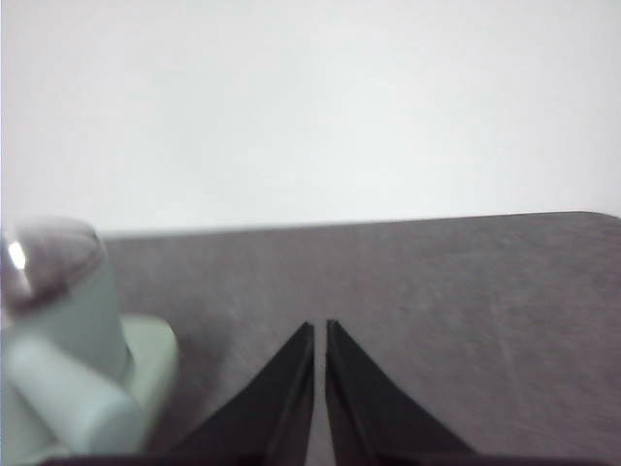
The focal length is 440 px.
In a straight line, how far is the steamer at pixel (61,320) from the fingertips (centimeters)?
19.4 cm
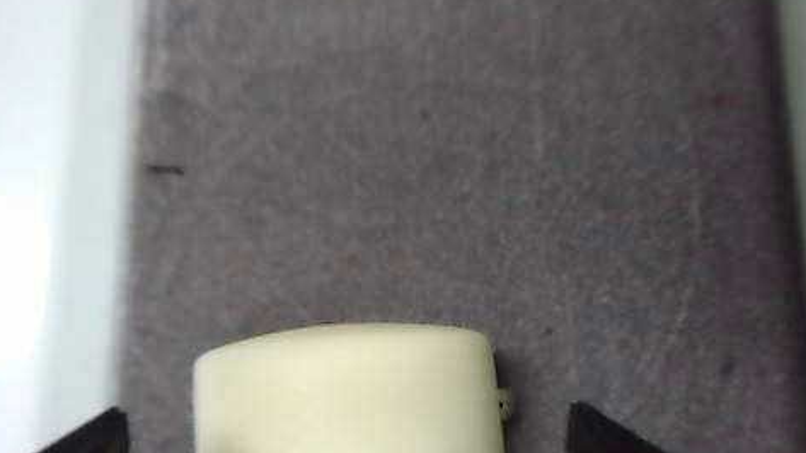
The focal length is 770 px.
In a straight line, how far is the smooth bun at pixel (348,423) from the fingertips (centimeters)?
1.1 cm
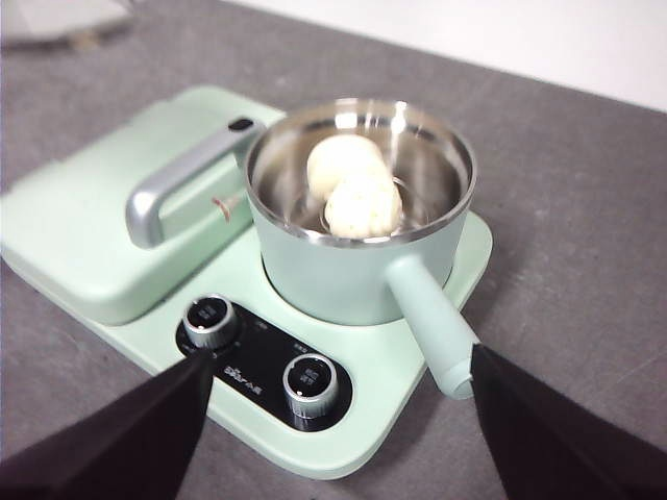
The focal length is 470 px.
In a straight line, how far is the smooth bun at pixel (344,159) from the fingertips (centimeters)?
24.5 cm
